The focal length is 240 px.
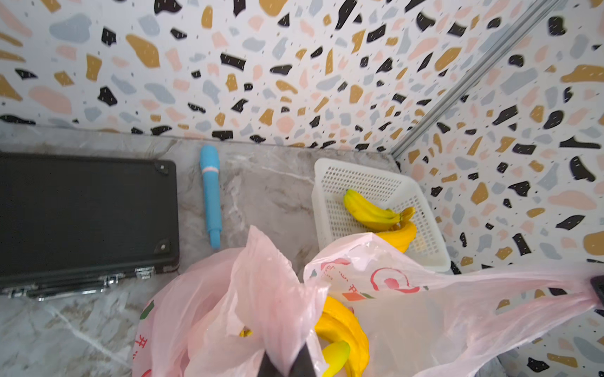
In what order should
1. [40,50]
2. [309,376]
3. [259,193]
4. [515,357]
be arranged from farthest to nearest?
[515,357]
[259,193]
[40,50]
[309,376]

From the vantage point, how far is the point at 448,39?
2.051ft

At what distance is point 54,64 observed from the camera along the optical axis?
38.7cm

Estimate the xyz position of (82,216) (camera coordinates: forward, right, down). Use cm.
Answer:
(34.9, -34.6, 4.1)

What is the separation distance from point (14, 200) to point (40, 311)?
0.516 ft

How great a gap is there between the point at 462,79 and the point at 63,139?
3.347ft

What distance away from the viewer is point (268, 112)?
2.061 feet

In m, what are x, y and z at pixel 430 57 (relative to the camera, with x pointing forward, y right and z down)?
(0.653, 0.330, -0.316)

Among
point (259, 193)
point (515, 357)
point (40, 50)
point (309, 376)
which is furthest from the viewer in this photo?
point (515, 357)

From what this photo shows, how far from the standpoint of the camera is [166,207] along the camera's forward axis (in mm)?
411

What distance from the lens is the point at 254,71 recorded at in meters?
0.525

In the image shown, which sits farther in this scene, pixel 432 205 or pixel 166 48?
pixel 432 205

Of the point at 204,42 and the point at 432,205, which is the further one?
the point at 432,205

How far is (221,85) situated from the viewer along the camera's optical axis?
522 mm

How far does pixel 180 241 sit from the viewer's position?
1.468ft

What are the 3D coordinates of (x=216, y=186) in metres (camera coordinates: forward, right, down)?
(0.512, -0.189, -0.002)

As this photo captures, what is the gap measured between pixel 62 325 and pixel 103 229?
140mm

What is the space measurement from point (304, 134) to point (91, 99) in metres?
0.509

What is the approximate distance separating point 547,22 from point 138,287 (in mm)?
1041

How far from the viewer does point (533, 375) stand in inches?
24.80

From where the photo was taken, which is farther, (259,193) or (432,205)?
(432,205)

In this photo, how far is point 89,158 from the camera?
0.399 meters

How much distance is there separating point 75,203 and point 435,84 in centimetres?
90.0
